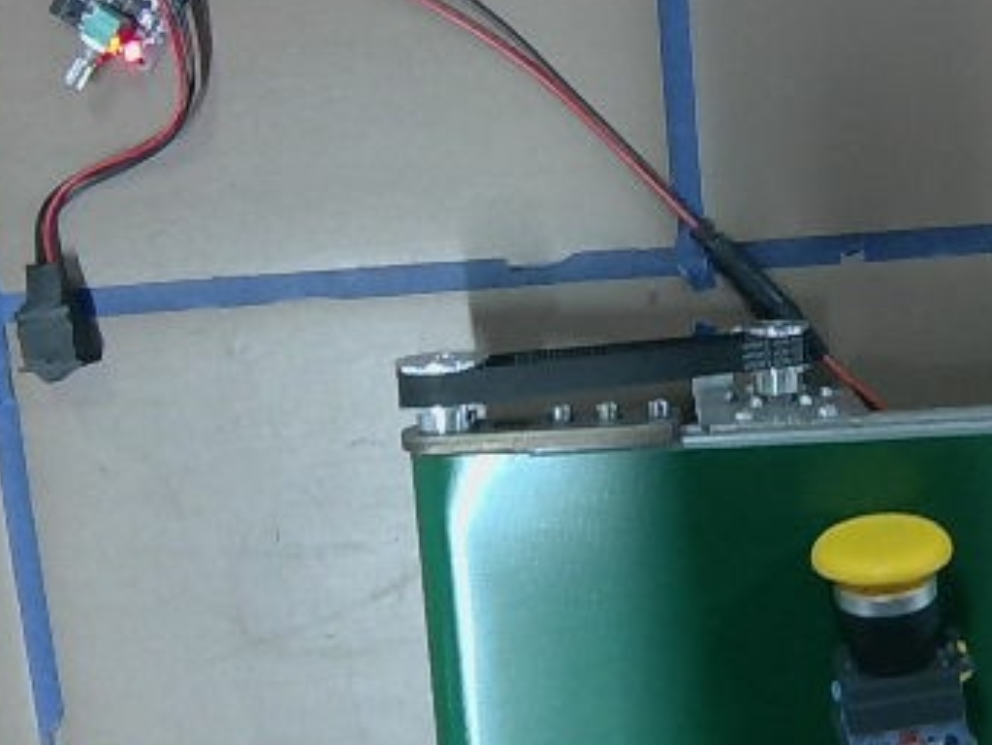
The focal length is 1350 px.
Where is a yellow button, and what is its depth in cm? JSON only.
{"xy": [891, 551], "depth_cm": 37.9}
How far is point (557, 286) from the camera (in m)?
0.45
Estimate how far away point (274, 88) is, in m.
0.44
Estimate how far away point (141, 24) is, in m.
0.43
